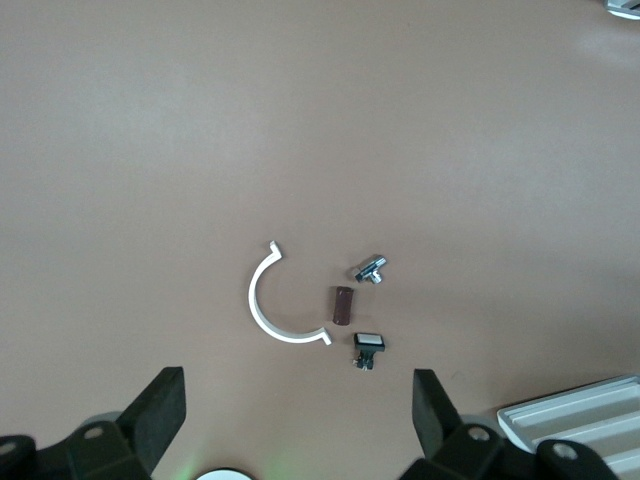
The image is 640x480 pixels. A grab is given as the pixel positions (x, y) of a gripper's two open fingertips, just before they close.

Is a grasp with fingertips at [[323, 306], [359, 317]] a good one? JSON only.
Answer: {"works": true}

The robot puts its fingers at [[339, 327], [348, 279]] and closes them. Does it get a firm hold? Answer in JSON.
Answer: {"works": true}

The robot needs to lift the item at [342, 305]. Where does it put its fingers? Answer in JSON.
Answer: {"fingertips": [[328, 302], [355, 305]]}

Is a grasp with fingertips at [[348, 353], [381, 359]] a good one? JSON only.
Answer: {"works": true}

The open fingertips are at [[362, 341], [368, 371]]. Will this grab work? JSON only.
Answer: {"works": false, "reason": "finger_hits_object"}

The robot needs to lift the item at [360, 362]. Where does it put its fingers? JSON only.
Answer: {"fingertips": [[344, 333], [383, 357]]}

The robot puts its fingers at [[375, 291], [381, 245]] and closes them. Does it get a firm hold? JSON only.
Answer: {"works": true}

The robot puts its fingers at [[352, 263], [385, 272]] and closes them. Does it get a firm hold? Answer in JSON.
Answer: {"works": true}

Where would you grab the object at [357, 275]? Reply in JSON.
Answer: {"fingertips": [[349, 279], [388, 253]]}

